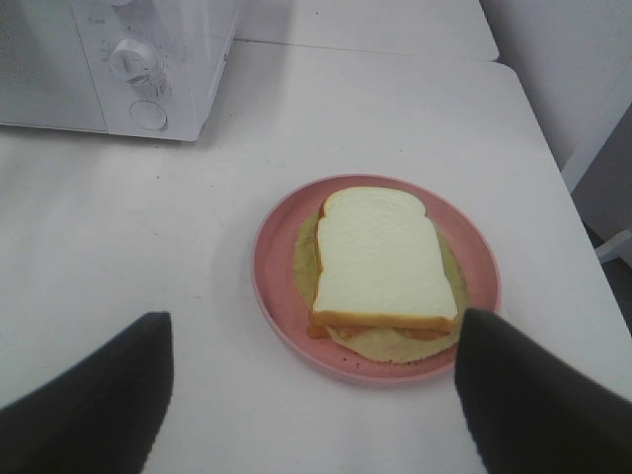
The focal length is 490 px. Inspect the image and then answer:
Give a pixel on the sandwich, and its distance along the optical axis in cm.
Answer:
(380, 259), 39.4 cm

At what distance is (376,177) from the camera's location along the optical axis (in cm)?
48.2

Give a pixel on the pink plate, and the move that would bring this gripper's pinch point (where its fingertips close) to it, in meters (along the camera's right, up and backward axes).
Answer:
(276,281), offset (-0.034, -0.024, -0.306)

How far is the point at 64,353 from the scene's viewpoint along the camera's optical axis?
0.376 metres

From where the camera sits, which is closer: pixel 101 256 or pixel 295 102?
pixel 101 256

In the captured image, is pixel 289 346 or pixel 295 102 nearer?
pixel 289 346

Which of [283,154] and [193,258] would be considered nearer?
[193,258]

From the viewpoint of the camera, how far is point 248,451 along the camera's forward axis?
339 millimetres

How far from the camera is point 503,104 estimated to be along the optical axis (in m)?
0.640

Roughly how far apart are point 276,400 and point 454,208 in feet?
0.763

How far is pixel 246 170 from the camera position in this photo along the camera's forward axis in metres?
0.522

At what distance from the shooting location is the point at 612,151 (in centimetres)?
126.6

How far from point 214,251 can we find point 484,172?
307 millimetres

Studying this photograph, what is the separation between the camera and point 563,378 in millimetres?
86

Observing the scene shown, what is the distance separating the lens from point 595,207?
136.0 cm

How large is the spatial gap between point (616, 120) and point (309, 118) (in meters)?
0.338

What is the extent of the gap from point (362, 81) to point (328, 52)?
0.262ft

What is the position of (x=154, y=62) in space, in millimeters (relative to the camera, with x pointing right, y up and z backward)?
(-144, 139, -444)

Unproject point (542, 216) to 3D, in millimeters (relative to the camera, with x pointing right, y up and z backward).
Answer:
(233, 2, -511)
